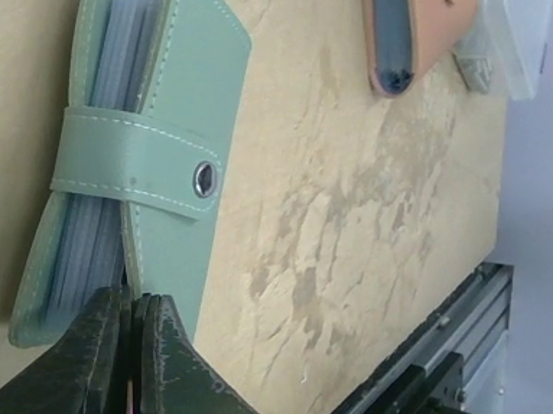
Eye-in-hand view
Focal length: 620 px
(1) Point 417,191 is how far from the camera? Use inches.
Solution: Somewhere near 17.7 inches.
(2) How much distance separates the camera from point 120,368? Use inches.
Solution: That's 4.1 inches.
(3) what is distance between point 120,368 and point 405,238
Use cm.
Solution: Straight line: 35.3 centimetres.
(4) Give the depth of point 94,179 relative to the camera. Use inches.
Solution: 5.7 inches, roughly.
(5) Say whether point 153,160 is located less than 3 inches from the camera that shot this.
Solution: no
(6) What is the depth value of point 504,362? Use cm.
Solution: Close to 74.3 centimetres.
